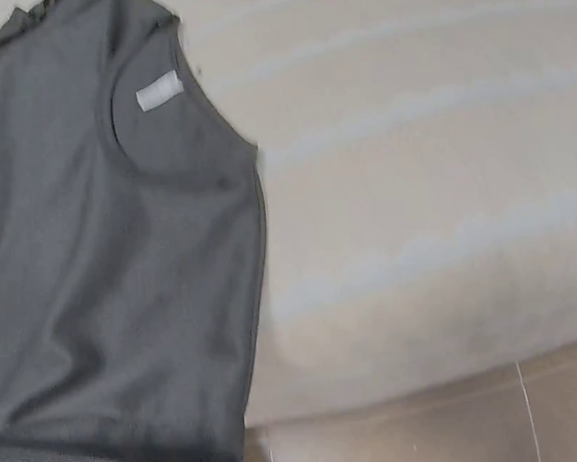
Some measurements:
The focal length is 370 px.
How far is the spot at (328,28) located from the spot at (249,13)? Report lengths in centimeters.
6.7 centimetres
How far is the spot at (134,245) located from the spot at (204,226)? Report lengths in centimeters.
3.9 centimetres
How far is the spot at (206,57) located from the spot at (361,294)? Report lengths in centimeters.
19.9 centimetres
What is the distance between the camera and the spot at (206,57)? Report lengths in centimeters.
26.5 centimetres
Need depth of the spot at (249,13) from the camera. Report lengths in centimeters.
28.6 centimetres
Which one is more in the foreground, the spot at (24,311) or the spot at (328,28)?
the spot at (24,311)
